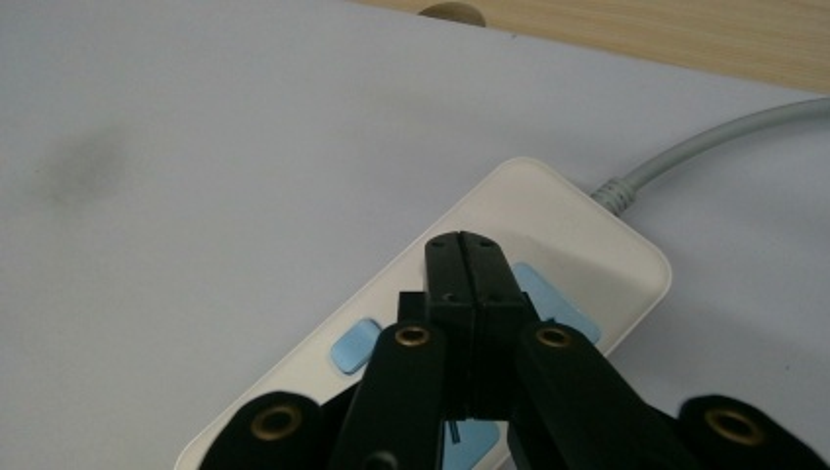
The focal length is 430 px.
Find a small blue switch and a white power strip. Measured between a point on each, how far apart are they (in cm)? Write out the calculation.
Small blue switch: at (353, 347), depth ≈ 14.2 cm
White power strip: at (556, 234), depth ≈ 14.4 cm
Gap in the image plane ≈ 7.8 cm
Depth gap = 14.4 - 14.2 = 0.2 cm
Distance = √(gap in the image plane² + depth gap²) = √(7.8² + 0.2²) = 7.8 cm
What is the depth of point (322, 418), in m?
0.06
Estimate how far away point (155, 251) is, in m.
0.21
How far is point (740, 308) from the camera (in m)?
0.15
